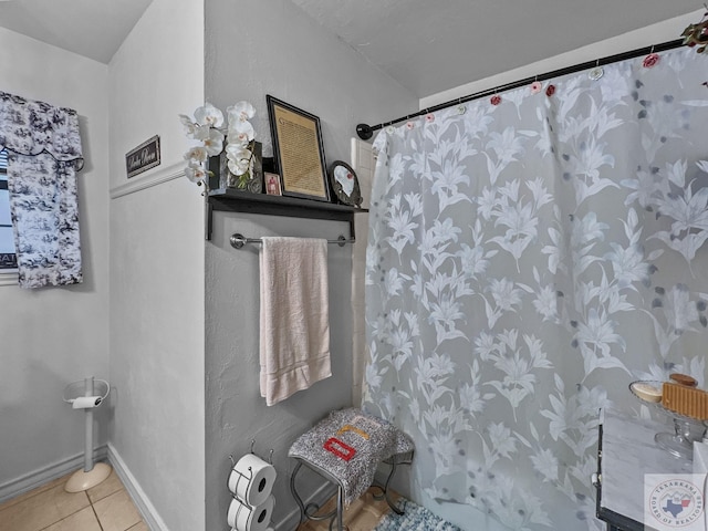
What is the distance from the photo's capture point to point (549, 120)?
1.12m

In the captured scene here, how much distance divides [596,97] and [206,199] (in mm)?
1366

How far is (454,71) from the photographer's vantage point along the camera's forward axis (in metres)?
1.85

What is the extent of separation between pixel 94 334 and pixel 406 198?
1.93 meters

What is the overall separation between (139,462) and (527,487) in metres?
1.76

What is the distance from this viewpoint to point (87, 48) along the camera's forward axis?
5.37ft

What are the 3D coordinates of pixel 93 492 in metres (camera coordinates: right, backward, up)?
(-1.35, -1.61, -1.18)

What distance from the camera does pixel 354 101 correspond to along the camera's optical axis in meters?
1.66

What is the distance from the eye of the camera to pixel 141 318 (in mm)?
1494

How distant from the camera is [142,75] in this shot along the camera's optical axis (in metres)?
1.43

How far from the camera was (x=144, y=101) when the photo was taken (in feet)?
4.65

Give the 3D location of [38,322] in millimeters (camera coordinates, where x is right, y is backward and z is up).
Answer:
(-1654, -1624, -298)

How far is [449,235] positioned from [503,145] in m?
0.40

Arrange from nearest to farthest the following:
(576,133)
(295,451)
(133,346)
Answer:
(576,133)
(295,451)
(133,346)

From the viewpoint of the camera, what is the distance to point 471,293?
1.31m

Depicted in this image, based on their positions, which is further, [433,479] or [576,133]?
[433,479]

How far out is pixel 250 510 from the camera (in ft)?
3.67

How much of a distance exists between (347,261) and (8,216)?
1707 mm

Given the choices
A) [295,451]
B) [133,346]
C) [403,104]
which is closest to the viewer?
[295,451]

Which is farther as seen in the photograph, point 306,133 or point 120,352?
point 120,352

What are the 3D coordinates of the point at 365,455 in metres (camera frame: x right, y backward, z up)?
(0.05, -1.30, -0.80)

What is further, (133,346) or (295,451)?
(133,346)

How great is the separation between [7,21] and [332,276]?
6.29 feet
